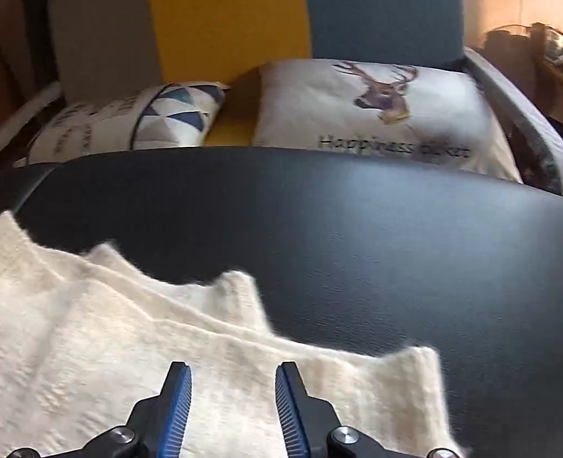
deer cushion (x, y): x=382, y=108
